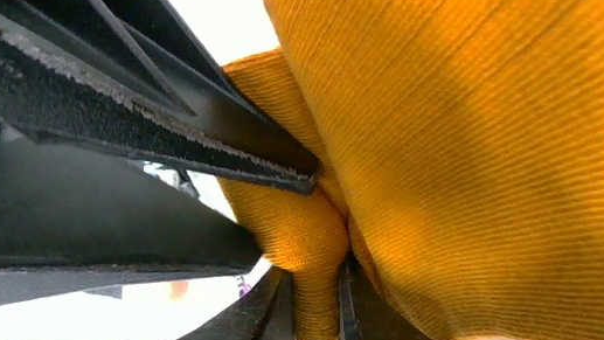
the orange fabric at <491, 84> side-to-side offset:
right 3 cm
